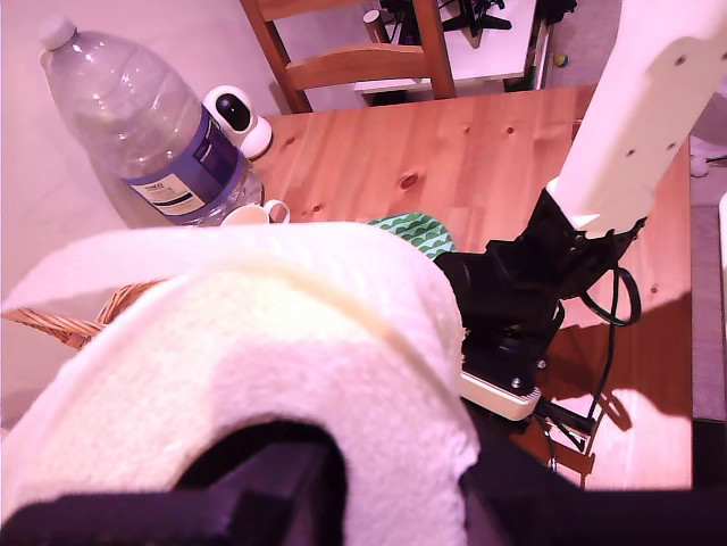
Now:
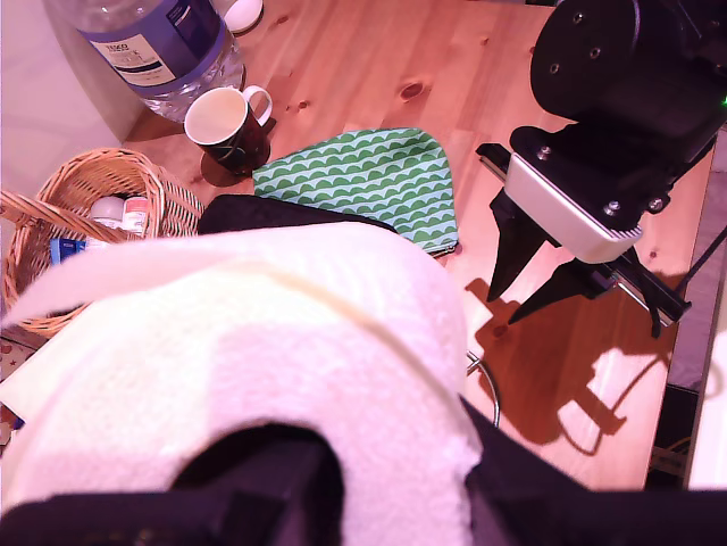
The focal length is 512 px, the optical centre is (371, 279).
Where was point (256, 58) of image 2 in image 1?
[271, 176]
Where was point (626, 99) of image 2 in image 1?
moved
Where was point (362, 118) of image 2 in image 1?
[370, 211]
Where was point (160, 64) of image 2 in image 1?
[191, 194]
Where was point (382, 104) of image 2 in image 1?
[385, 196]
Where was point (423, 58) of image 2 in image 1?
[415, 153]
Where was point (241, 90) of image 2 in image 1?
[262, 205]
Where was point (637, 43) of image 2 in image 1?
moved
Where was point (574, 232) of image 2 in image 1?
moved
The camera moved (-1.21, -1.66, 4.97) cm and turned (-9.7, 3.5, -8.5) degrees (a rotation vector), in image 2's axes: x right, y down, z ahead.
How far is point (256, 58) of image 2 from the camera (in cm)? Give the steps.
Same point in image 1: (271, 176)
Lens distortion: small
With the camera's turn undone = (271, 176) rotated by (9.7, -3.5, 8.5) degrees = (256, 63)
Shift in y = 63 - 58 = 5 px, too small to triangulate
Estimated depth: about 74.4 cm
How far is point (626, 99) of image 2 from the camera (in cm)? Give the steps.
Same point in image 1: it moved, so can't triangulate
Estimated depth: about 23.5 cm
